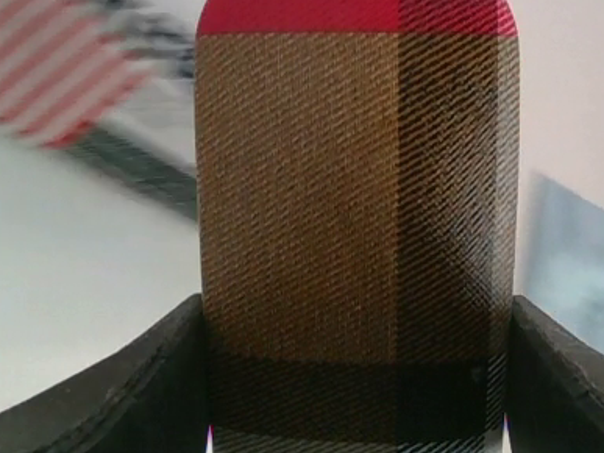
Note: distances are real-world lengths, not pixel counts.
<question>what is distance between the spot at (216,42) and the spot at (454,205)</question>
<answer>About 2 in.</answer>
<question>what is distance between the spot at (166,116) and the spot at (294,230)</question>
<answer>About 5 in.</answer>
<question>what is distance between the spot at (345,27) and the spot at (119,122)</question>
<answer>About 6 in.</answer>
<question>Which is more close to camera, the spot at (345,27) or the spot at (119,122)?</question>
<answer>The spot at (345,27).</answer>
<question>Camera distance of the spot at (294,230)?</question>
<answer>About 5 in.</answer>
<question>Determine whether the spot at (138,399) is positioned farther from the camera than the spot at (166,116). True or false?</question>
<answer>False.</answer>
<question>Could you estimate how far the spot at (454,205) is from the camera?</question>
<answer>About 5 in.</answer>
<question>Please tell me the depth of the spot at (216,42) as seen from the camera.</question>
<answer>About 5 in.</answer>
